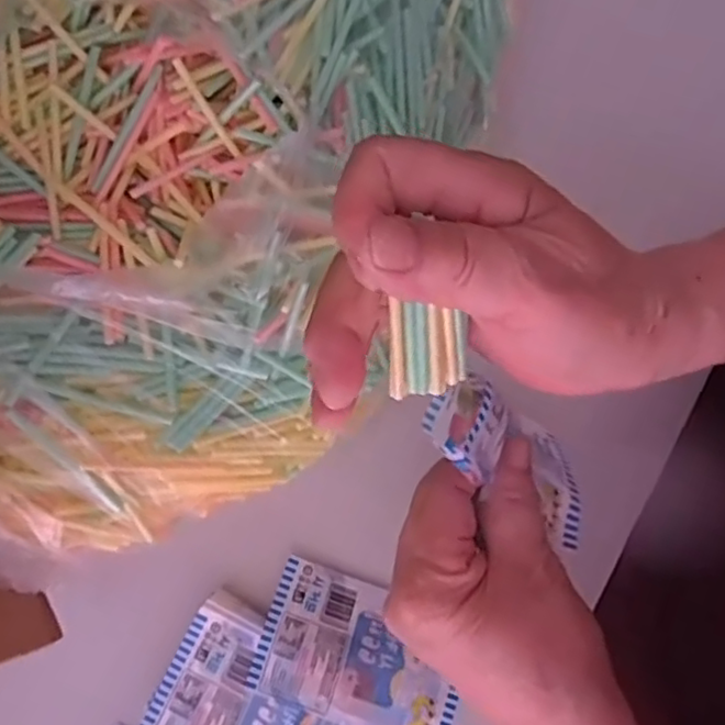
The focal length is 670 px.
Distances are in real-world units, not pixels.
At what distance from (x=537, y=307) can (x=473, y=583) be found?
0.109 metres

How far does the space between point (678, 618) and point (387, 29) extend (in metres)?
0.295

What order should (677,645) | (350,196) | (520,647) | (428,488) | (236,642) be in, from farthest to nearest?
(236,642) → (677,645) → (428,488) → (520,647) → (350,196)

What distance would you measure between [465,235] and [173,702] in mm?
273

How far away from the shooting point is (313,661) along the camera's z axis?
0.337 metres

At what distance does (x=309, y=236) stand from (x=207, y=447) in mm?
104

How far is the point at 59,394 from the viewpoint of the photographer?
266 millimetres

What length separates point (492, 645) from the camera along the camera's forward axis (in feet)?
0.792

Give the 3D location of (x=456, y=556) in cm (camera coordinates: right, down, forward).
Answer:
(3.4, 7.1, 25.0)

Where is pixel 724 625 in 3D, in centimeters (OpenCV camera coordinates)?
(14.7, 10.7, 28.4)

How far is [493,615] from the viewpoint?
0.244 m

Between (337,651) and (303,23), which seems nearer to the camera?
(303,23)

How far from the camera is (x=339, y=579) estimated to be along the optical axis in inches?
14.09

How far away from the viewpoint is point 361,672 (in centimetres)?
33.9

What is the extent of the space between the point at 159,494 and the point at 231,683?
0.112 metres

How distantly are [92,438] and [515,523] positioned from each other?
17.1cm

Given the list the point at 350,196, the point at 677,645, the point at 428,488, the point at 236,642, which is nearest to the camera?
the point at 350,196

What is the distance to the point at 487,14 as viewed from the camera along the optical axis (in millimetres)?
331

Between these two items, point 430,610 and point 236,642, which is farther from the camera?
point 236,642

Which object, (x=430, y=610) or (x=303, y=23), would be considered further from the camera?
(x=303, y=23)

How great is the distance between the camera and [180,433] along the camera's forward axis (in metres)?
0.287

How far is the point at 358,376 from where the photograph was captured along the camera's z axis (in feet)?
0.701

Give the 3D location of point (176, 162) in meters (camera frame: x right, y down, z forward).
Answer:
(-0.083, -0.089, 0.293)
